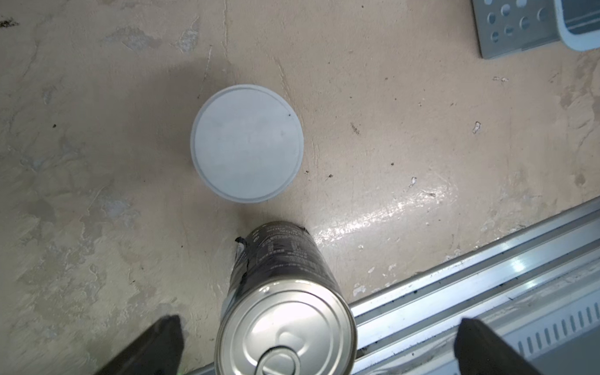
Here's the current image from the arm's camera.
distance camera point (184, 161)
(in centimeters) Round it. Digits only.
24

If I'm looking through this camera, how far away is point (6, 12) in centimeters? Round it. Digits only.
22

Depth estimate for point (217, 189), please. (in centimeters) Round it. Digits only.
17

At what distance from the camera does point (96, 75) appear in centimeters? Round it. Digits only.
23

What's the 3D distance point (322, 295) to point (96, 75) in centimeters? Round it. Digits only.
22

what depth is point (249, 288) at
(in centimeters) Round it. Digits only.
15

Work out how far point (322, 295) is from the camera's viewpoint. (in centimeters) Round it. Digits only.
15

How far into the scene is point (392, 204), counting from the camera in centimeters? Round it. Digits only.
26

